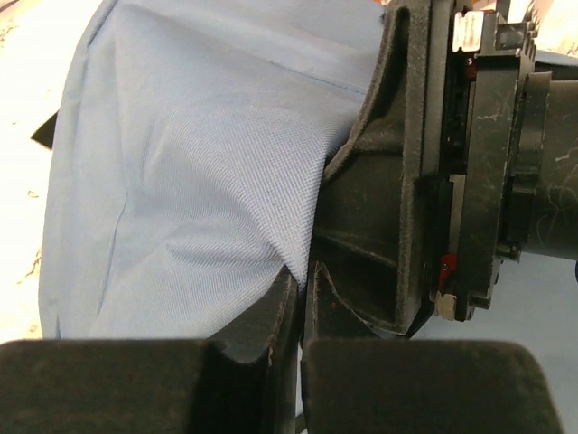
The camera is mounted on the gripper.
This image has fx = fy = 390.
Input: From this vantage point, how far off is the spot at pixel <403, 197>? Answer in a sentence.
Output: The picture puts the spot at pixel <403, 197> at a depth of 0.111 m.
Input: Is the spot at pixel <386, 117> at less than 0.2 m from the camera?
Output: Yep
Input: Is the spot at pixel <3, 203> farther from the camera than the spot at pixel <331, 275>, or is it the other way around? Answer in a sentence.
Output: Between the spot at pixel <3, 203> and the spot at pixel <331, 275>, the one lying at greater depth is the spot at pixel <3, 203>.
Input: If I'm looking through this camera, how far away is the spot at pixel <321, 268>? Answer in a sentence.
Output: The range from the camera to the spot at pixel <321, 268> is 0.133 m.
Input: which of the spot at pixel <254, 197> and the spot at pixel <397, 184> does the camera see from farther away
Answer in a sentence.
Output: Between the spot at pixel <254, 197> and the spot at pixel <397, 184>, the more distant from the lens is the spot at pixel <254, 197>.
